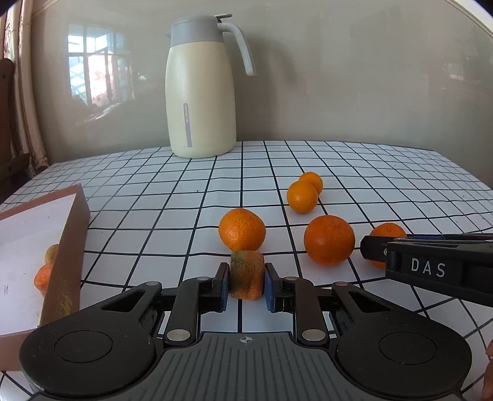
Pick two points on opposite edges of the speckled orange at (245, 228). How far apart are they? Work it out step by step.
Real size ≈ 3.8 cm
Endpoints: (218, 229), (265, 228)
Size in the image = sqrt((265 - 218)^2 + (229 - 228)^2) = 47 px
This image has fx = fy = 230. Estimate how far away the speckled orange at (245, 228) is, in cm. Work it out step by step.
Depth = focal length * real size / size in the image = 230 * 3.8 / 47 = 18.6 cm
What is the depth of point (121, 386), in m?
0.036
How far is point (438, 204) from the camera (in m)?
0.254
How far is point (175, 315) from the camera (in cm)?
7.0
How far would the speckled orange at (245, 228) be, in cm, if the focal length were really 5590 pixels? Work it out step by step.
Depth = focal length * real size / size in the image = 5590 * 3.8 / 47 = 452.0 cm
